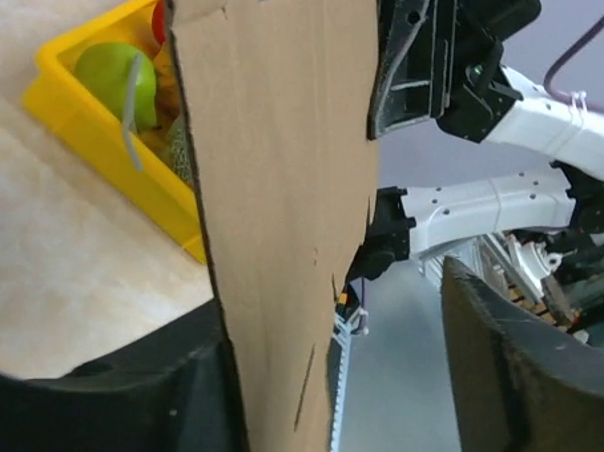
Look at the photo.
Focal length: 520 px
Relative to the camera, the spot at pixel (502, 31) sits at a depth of 388 millimetres.
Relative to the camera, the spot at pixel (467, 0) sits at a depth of 364 millimetres.
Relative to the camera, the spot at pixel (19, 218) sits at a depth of 405 millimetres.
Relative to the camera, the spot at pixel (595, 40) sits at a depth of 746 millimetres.
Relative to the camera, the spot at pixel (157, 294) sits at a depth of 471 millimetres.
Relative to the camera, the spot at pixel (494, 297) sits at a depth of 108 millimetres.
